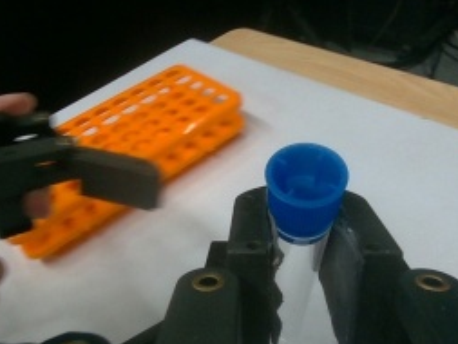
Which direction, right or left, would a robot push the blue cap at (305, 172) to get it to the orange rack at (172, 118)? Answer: left
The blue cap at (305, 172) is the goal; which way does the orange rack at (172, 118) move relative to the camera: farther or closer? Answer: closer
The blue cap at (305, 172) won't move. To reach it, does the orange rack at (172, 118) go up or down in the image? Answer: down
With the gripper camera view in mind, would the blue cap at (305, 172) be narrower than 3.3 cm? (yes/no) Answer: yes
